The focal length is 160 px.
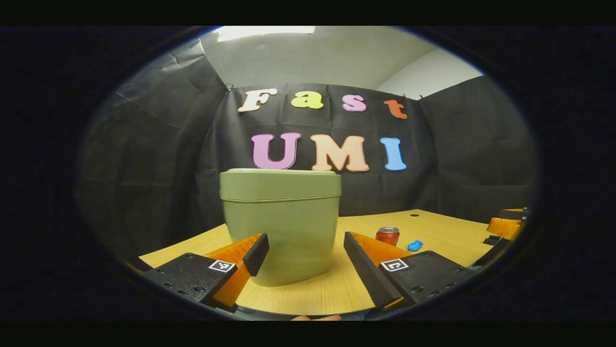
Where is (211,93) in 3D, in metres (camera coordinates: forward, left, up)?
(0.769, 0.701, 0.684)

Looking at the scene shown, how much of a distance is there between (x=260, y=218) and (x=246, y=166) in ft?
2.51

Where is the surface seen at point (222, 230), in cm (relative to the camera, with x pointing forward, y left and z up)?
(57.8, 39.5, -28.4)

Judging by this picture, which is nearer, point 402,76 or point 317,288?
point 317,288

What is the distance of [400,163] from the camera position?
2.910 feet

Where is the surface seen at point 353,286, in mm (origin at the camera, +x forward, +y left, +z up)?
(215, -93, -254)

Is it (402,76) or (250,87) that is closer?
(250,87)

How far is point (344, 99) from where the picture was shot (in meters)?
0.94

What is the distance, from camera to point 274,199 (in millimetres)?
206

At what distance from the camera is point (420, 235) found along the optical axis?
1.442ft

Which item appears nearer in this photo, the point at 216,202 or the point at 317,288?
the point at 317,288

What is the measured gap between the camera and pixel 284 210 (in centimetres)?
21.3

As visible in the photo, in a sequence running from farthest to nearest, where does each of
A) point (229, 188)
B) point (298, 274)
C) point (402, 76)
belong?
point (402, 76)
point (298, 274)
point (229, 188)

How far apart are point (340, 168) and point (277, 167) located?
0.37 metres

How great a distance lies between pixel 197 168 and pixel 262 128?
1.802ft

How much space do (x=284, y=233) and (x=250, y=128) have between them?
89.2 cm

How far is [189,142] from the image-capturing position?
0.70m

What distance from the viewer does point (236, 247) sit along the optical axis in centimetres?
10.5

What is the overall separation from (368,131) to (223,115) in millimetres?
1038

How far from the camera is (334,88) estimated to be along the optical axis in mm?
956

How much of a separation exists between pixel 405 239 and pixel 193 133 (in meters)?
1.28

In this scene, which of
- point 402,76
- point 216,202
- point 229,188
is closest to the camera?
point 229,188

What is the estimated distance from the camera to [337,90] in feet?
3.13
